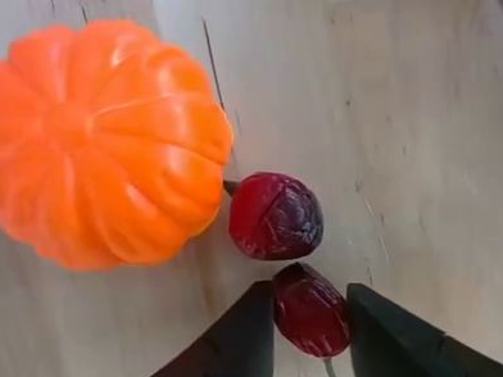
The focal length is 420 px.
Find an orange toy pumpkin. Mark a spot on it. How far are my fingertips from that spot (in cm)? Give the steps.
Where the fingertips would meet: at (321, 301), depth ≈ 10.9 cm
Orange toy pumpkin: at (98, 136), depth ≈ 7.4 cm
Forward = object depth − fingertip depth = 7.4 − 10.9 = -3.5 cm
Right of the fingertips ≈ -4.3 cm
Down from the fingertips ≈ -3.5 cm
Straight-line distance = √(forward² + right² + down²) = √((-3.5)² + (-4.3)² + (-3.5)²) = 6.6 cm
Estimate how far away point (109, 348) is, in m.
0.107
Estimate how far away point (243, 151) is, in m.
0.110
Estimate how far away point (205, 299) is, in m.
0.110
